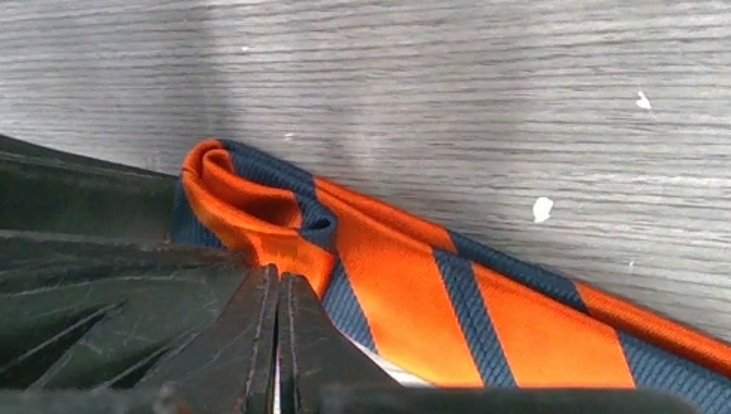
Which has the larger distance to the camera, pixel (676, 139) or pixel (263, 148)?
Pixel (263, 148)
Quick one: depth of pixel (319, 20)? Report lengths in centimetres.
14.6 cm
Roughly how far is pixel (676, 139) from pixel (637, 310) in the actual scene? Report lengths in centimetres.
3.6 cm
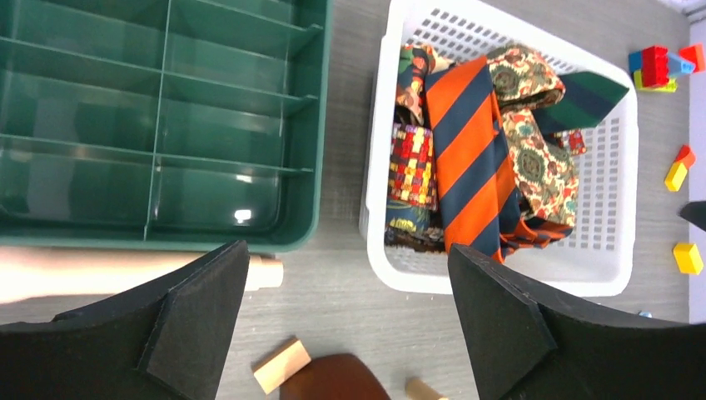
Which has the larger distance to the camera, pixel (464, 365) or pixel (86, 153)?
Pixel (464, 365)
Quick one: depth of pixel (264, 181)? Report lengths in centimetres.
34.7 cm
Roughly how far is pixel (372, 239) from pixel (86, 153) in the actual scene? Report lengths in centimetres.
22.2 cm
